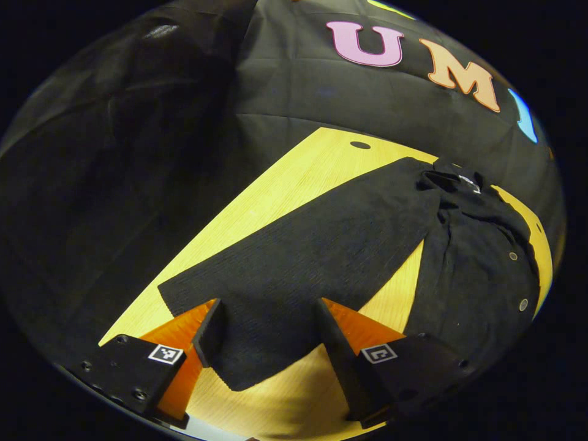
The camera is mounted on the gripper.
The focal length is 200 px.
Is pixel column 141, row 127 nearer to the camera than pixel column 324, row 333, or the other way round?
Pixel column 324, row 333.
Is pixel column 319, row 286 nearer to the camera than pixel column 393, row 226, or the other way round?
Pixel column 319, row 286.
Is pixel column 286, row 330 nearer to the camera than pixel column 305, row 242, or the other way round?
Pixel column 286, row 330.
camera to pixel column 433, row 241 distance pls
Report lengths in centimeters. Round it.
18 centimetres.
